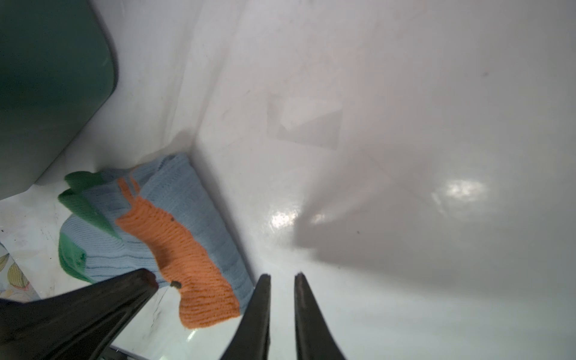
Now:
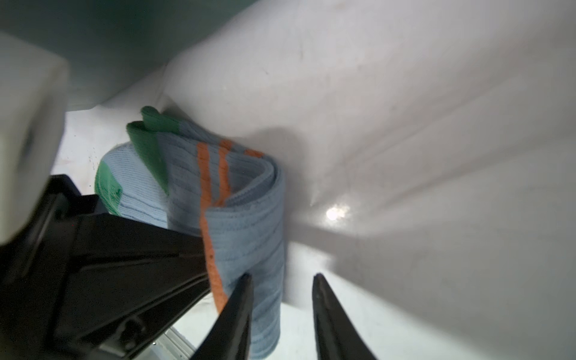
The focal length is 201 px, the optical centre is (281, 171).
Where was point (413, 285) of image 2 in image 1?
[230, 207]
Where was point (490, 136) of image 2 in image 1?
[197, 96]
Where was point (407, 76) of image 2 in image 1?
[154, 79]
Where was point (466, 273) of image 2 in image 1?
[239, 181]
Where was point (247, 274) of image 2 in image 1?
moved
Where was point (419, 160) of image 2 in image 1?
[184, 123]
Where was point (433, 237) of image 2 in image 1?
[216, 167]
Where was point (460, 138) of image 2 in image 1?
[189, 102]
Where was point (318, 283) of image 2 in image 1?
on the gripper
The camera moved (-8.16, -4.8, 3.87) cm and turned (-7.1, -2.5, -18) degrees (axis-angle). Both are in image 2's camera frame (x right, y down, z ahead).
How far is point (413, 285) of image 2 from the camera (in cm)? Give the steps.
Same point in image 1: (230, 207)
Lens distortion: small, but non-square pixels can throw off triangulation
Depth ≈ 8.2 cm
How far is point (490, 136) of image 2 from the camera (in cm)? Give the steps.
Same point in image 1: (197, 96)
Lens distortion: small
Corrected for the turn = (197, 96) rotated by (7.1, 2.5, 18) degrees = (234, 45)
Shift in x = 234 − 490 = -256 px
Pixels from centre = 234 − 281 = -47 px
Depth = (focal length × move right − pixels from centre × move ahead) ÷ shift = (201 × (-8.16) − (-47) × 3.87) ÷ (-256) = (-1640.16 − (-181.89)) ÷ (-256) = -1458.27 ÷ (-256) = 5.7 cm
